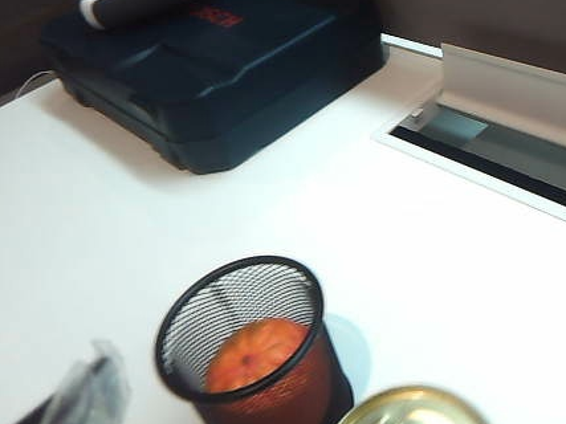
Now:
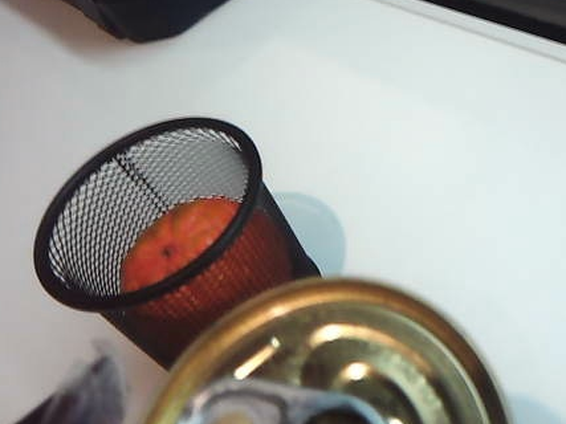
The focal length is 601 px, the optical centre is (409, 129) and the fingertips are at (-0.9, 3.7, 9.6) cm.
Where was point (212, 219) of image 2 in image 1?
[279, 336]
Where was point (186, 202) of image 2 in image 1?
[257, 320]
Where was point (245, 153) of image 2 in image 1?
[310, 285]
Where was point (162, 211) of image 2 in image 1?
[237, 326]
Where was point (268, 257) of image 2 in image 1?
[317, 369]
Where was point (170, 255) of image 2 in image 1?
[248, 363]
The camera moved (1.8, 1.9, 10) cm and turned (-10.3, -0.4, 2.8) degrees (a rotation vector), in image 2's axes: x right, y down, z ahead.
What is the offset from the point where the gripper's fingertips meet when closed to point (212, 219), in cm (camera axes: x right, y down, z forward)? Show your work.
In image 1: (279, 336)
Lens distortion: small
With the camera's turn undone = (279, 336) rotated by (10.3, 0.4, -2.8) degrees = (296, 226)
Shift in x = 296 - 212 = 84 px
Pixels from centre = 296 - 409 = -113 px
Depth = (focal length · move right - pixels from centre · move ahead) / shift = (601 · 1.8 - (-113) · 10) / 84 = (1081.8 - (-1130)) / 84 = 2211.8 / 84 = 26.3 cm
Right of the camera = (x - centre x) · depth / focal length = (212 - 409) · 26.3 / 601 = -8.6 cm
Down from the camera = (y - centre y) · depth / focal length = (219 - 129) · 26.3 / 601 = 3.9 cm
From the fingertips = (right, down, depth) - fingertips = (-8.6, 3.9, 26.3) - (-0.9, 3.7, 9.6) = (-7.7, 0.2, 16.7) cm
Between the fingers? no
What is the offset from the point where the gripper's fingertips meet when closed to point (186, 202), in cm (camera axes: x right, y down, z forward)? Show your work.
In image 1: (257, 320)
Lens distortion: small
With the camera's turn undone = (257, 320) rotated by (10.3, 0.4, -2.8) degrees = (274, 213)
Shift in x = 274 - 186 = 88 px
Pixels from centre = 274 - 409 = -135 px
Depth = (focal length · move right - pixels from centre · move ahead) / shift = (601 · 1.8 - (-135) · 10) / 88 = (1081.8 - (-1350)) / 88 = 2431.8 / 88 = 27.6 cm
Right of the camera = (x - centre x) · depth / focal length = (186 - 409) · 27.6 / 601 = -10.2 cm
Down from the camera = (y - centre y) · depth / focal length = (202 - 129) · 27.6 / 601 = 3.4 cm
From the fingertips = (right, down, depth) - fingertips = (-10.2, 3.4, 27.6) - (-0.9, 3.7, 9.6) = (-9.3, -0.3, 18.0) cm
Between the fingers? no
